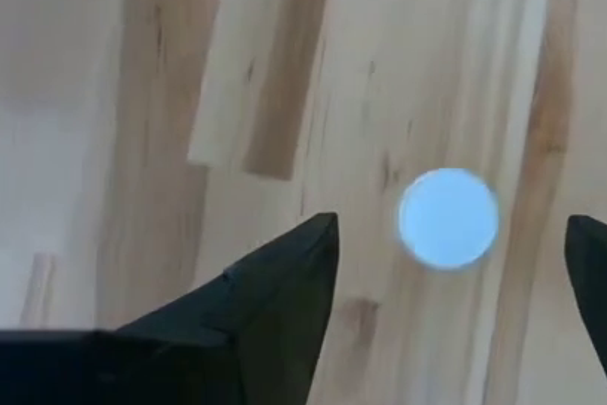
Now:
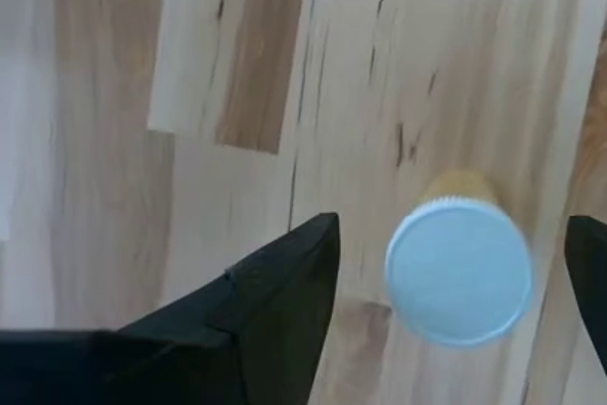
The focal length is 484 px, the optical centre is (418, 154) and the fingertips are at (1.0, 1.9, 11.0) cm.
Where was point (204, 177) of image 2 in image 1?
[231, 200]
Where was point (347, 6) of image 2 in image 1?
[346, 72]
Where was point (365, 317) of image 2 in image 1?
[357, 313]
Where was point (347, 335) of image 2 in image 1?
[343, 330]
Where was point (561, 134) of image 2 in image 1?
[507, 162]
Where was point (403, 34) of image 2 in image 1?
[389, 92]
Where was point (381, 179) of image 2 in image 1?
[371, 198]
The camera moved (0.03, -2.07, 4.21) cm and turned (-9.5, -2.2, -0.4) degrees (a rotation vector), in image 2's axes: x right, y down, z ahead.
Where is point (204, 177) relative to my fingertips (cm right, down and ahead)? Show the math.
Match in image 1: (231, 200)
Lens distortion: small
Corrected for the turn = (231, 200) rotated by (9.5, 2.2, 0.4) degrees = (252, 118)
Disparity in y = 118 - 177 = -59 px
Pixels from centre = 118 - 154 = -36 px
Depth = (focal length * move down - pixels from centre * move ahead) / disparity = (484 * (-2.07) - (-36) * 4.21) / (-59) = (-1001.88 - (-151.56)) / (-59) = -850.32 / (-59) = 14.4 cm
Right of the camera = (x - centre x) * depth / focal length = (204 - 418) * 14.4 / 484 = -6.4 cm
Down from the camera = (y - centre y) * depth / focal length = (177 - 154) * 14.4 / 484 = 0.7 cm
Offset = (right, down, depth) - fingertips = (-6.4, 0.7, 14.4) - (1.0, 1.9, 11.0) = (-7.4, -1.2, 3.4) cm
Would the fingertips close on that exact spot? no
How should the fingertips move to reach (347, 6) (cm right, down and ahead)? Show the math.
Match in image 1: (346, 72)
Lens distortion: small
Corrected for the turn = (346, 72) rotated by (9.5, 2.2, 0.4) degrees = (363, -14)
Disparity in y = -14 - 6 = -20 px
Pixels from centre = -14 - 154 = -168 px
Depth = (focal length * move down - pixels from centre * move ahead) / disparity = (484 * (-2.07) - (-168) * 4.21) / (-20) = (-1001.88 - (-707.28)) / (-20) = -294.6 / (-20) = 14.7 cm
Right of the camera = (x - centre x) * depth / focal length = (347 - 418) * 14.7 / 484 = -2.2 cm
Down from the camera = (y - centre y) * depth / focal length = (6 - 154) * 14.7 / 484 = -4.5 cm
Offset = (right, down, depth) - fingertips = (-2.2, -4.5, 14.7) - (1.0, 1.9, 11.0) = (-3.2, -6.4, 3.7) cm
Would the fingertips close on that exact spot? no
